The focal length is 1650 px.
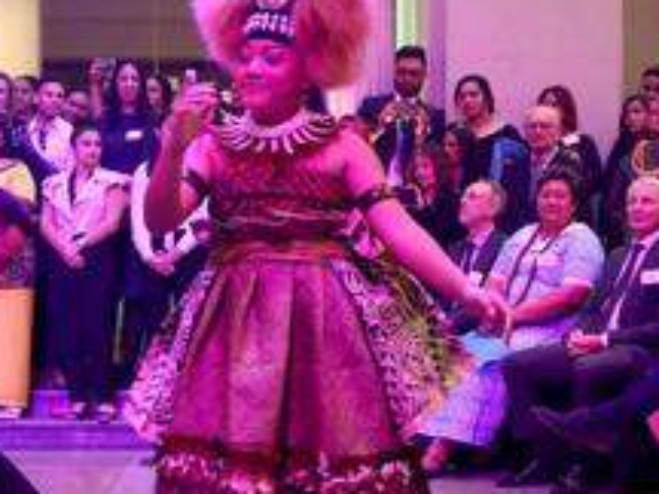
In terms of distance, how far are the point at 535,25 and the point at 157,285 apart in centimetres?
274

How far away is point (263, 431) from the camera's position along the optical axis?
3555 mm

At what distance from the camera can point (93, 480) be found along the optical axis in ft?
23.6

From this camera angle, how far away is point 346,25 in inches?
148

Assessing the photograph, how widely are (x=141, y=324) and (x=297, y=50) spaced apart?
5.29 meters

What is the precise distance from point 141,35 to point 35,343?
51.9 feet

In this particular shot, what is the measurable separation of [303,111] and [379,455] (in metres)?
0.81

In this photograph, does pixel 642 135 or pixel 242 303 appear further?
pixel 642 135

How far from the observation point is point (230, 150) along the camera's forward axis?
3727mm

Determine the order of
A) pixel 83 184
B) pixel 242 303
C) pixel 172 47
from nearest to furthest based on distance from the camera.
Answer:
pixel 242 303 → pixel 83 184 → pixel 172 47

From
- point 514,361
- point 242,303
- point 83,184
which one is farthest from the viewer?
point 83,184

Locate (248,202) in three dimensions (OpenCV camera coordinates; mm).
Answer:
(-183, -100, 3708)

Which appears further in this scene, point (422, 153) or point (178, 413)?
point (422, 153)

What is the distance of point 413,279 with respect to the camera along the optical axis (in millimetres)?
3899

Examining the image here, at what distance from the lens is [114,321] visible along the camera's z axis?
8734 millimetres

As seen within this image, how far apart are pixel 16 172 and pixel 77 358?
104cm

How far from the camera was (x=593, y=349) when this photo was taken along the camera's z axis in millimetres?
7040

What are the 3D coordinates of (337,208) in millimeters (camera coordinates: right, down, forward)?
(17, -86, 3719)

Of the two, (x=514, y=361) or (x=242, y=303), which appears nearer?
(x=242, y=303)

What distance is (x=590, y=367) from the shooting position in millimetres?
6949

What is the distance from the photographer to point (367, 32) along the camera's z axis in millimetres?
3802

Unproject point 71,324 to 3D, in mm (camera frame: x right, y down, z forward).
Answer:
(-1367, 413, 8678)

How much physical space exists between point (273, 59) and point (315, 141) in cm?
21
